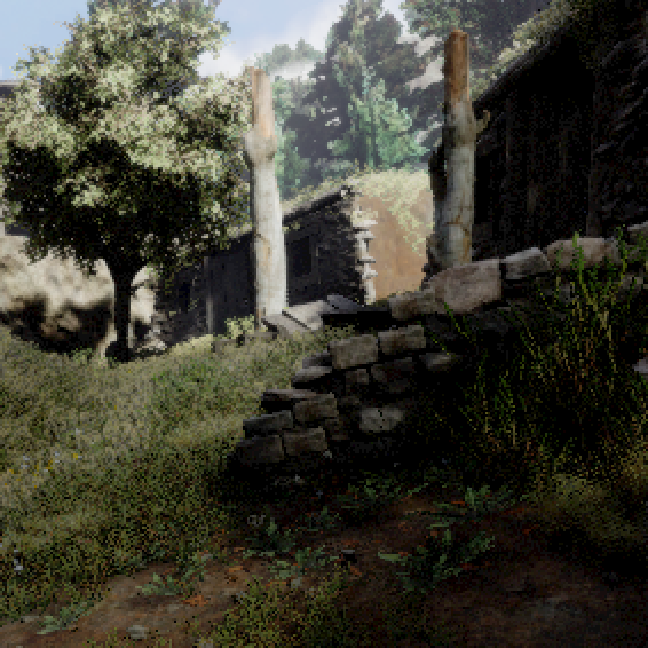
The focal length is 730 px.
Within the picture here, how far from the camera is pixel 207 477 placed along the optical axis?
153 inches

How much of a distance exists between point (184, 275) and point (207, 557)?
20.4 meters

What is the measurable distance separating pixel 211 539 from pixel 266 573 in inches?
19.2

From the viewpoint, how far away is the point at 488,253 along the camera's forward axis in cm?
1127

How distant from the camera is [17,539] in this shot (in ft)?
10.5

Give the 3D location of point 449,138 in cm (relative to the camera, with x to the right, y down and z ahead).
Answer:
(77, -117, 552)

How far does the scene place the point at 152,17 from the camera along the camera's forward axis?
1652cm

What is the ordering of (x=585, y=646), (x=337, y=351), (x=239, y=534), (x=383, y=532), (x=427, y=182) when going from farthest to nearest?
(x=427, y=182)
(x=337, y=351)
(x=239, y=534)
(x=383, y=532)
(x=585, y=646)

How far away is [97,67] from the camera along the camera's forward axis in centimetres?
1526

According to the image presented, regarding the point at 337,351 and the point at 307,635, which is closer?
the point at 307,635

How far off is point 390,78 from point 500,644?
133ft

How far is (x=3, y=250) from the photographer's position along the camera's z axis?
74.5ft

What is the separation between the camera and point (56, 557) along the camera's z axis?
312 cm

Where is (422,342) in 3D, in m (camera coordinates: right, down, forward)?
(0.43, 0.11, 3.66)

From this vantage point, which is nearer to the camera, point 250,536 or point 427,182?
point 250,536

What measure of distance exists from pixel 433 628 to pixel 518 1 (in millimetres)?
29320

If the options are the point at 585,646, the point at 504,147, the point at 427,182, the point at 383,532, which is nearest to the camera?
the point at 585,646

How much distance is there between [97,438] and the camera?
239 inches

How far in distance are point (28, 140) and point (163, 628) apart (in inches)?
570

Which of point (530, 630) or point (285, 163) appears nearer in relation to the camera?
point (530, 630)

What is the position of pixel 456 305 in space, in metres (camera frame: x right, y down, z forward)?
(0.58, -0.05, 3.67)

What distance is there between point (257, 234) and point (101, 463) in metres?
9.60

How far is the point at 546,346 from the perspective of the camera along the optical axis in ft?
11.6
